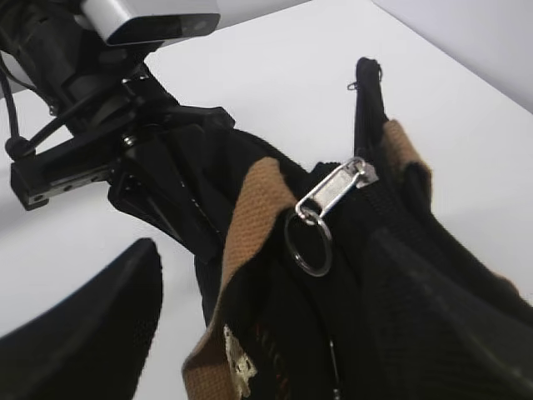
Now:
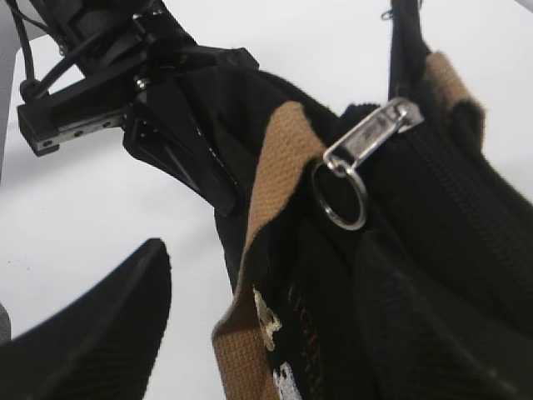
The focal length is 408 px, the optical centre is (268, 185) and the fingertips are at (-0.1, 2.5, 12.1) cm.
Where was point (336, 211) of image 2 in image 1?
[304, 258]
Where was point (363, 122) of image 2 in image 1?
[328, 177]
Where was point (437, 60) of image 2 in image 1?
[393, 127]
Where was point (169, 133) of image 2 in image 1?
[155, 186]
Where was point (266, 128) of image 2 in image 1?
[243, 178]
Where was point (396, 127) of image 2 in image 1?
[354, 183]
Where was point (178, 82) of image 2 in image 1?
[163, 139]
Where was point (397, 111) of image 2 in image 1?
[356, 168]
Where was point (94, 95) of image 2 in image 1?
[84, 152]
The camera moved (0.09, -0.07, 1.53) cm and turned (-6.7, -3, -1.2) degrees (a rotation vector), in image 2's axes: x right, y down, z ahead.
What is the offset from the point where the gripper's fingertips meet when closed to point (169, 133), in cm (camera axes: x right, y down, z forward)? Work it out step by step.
Match in image 1: (155, 186)
Lens distortion: small
Corrected for the turn = (155, 186) rotated by (6.7, 3, 1.2) degrees = (178, 136)
Disparity in x = 178 − 169 = 9 px, too small to triangulate
Depth ≈ 19.1 cm
Right of the camera = (x − centre x) × depth / focal length = (169 − 268) × 19.1 / 408 = -4.6 cm
Down from the camera = (y − centre y) × depth / focal length = (133 − 185) × 19.1 / 408 = -2.4 cm
From the fingertips = (right, down, depth) − fingertips = (-4.6, -2.4, 19.1) − (-0.1, 2.5, 12.1) = (-4.5, -4.9, 7.0) cm
Between the fingers? no
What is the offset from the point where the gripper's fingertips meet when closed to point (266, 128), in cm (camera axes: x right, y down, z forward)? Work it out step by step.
Match in image 1: (243, 178)
Lens distortion: small
Corrected for the turn = (243, 178) rotated by (6.7, 3, 1.2) degrees = (265, 130)
Disparity in y = 130 − 128 = 2 px, too small to triangulate
Depth ≈ 14.6 cm
Right of the camera = (x − centre x) × depth / focal length = (266 − 268) × 14.6 / 408 = -0.1 cm
Down from the camera = (y − centre y) × depth / focal length = (128 − 185) × 14.6 / 408 = -2.0 cm
From the fingertips = (right, down, depth) − fingertips = (-0.1, -2.0, 14.6) − (-0.1, 2.5, 12.1) = (0.0, -4.5, 2.5) cm
Between the fingers? no
